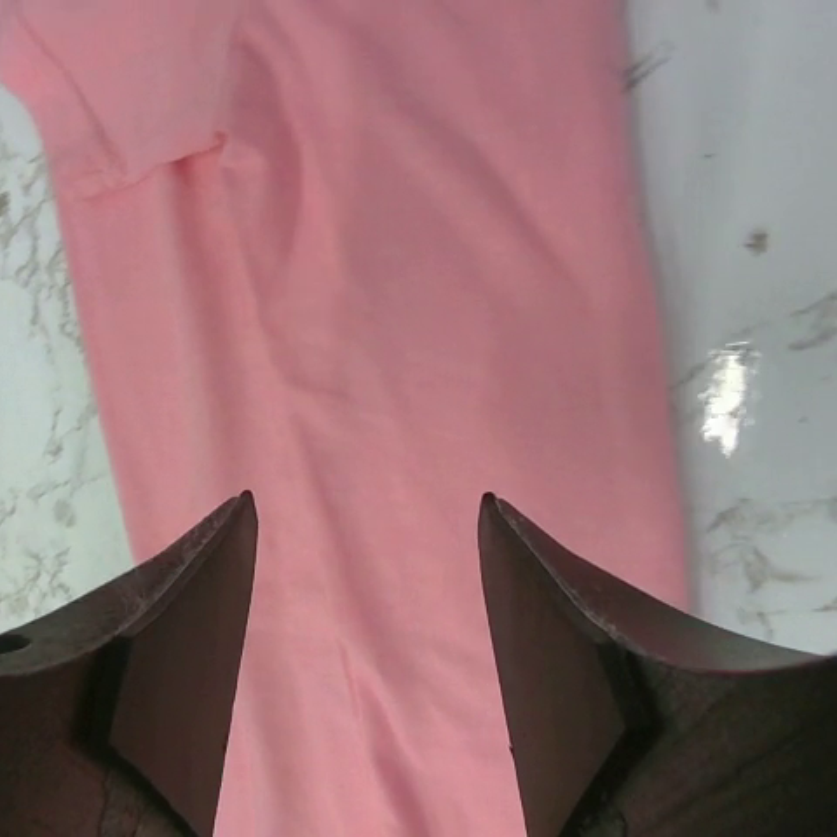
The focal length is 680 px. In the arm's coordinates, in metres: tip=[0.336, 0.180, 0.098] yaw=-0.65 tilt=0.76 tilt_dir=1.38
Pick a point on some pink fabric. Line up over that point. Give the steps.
Pink fabric: pixel (354, 239)
Going straight down, the gripper lands at: (465, 436)
Error right in the image ≈ -0.038 m
Error up in the image ≈ 0.064 m
Image right, in the arm's axes = (cos(yaw), sin(yaw)) = (cos(-0.65), sin(-0.65)) = (0.796, -0.605)
Image up, in the arm's axes = (-sin(yaw), cos(yaw)) = (0.605, 0.796)
Move = error right × image right + error up × image up = -0.038 × (0.796, -0.605) + 0.064 × (0.605, 0.796) = (0.008, 0.074) m
New position = tip + move = (0.336, 0.180) + (0.008, 0.074) = (0.344, 0.254) m
Length of the move = √(0.008² + 0.074²) = 0.074 m
Already lined up (within 0.02 m)? 0.074 ≥ 0.02, so no
